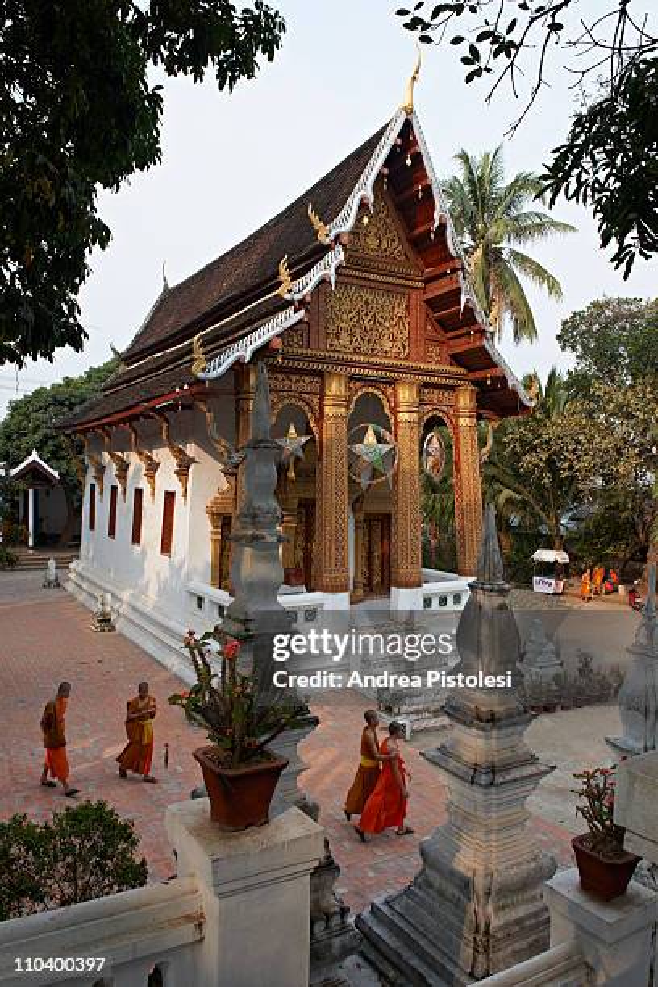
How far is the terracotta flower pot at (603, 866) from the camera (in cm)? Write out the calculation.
Opposite edges: (571, 842), (636, 869)
Physical span ≈ 28.9 cm
Apparent span = sqrt((636 - 571)^2 + (869 - 842)^2) = 70 px
Focal length ≈ 690 px
Depth = focal length * physical span / apparent span = 690 * 28.9 / 70 = 284.9 cm
